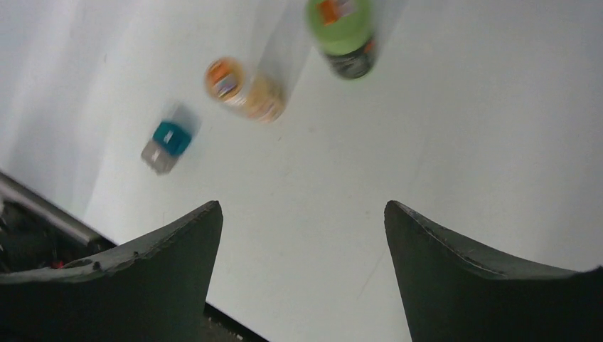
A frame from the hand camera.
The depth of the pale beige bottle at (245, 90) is 263 mm.
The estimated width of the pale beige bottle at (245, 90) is 41 mm.
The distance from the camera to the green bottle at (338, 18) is 223 mm.
